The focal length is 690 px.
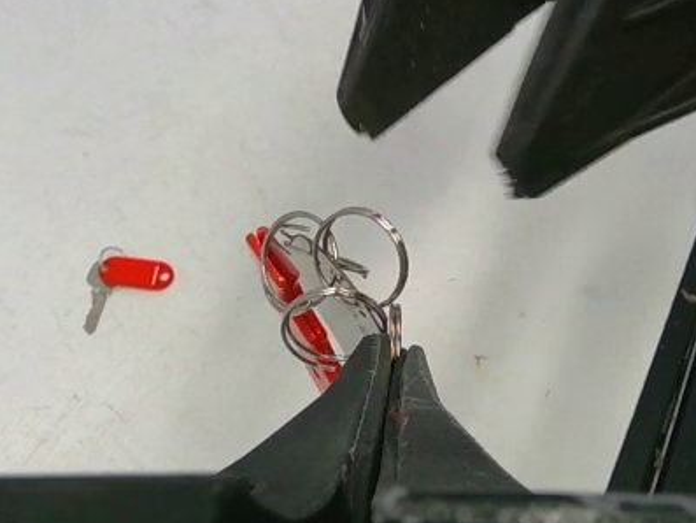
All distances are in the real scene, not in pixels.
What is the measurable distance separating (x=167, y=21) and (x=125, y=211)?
193mm

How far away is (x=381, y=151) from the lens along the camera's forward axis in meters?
0.538

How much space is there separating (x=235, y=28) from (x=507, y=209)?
0.280 m

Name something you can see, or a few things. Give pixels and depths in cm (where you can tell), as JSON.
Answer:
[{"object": "small red-headed key", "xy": [128, 274], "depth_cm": 47.7}, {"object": "keyring", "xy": [328, 271]}]

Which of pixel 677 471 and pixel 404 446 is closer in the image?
pixel 404 446

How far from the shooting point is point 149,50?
1.921ft

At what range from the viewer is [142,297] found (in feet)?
1.549

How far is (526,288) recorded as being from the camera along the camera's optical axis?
0.480 metres

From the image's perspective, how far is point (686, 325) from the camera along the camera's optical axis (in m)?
0.472

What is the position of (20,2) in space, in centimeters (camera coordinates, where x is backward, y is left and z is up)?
(-60.9, 27.4, 21.7)

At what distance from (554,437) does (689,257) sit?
187 mm

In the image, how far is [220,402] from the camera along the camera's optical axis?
0.436m

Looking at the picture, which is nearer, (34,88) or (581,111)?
(581,111)

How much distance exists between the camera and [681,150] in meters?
0.549

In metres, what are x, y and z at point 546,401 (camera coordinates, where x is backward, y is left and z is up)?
(-0.439, -0.130, -0.091)

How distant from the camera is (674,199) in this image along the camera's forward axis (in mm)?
524

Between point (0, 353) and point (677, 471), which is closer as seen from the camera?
point (677, 471)
